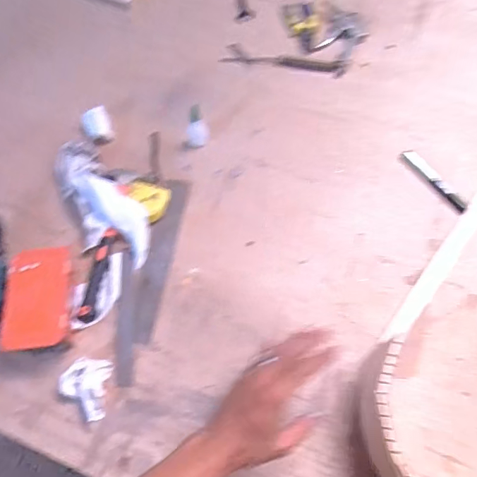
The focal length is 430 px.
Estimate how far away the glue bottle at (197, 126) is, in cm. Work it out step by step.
Edge pixels: (197, 104), (196, 148)
Real size ≈ 7.9 cm
Size in the image = √((197 − 196)² + (148 − 104)²) = 44 px
Distance from the camera = focal length × real size ÷ size in the image = 430 × 7.9 ÷ 44 = 77.2 cm
